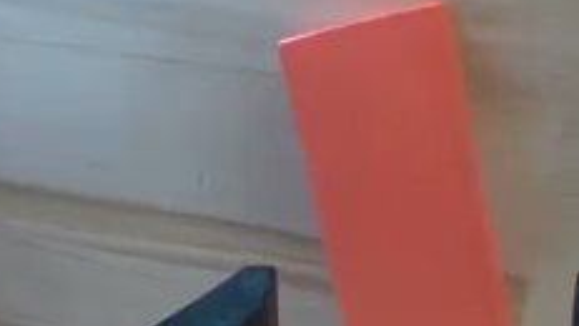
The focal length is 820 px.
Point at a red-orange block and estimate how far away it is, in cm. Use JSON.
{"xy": [399, 186], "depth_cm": 13.8}
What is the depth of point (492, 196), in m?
0.15
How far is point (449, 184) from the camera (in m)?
0.14
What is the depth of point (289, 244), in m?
0.15
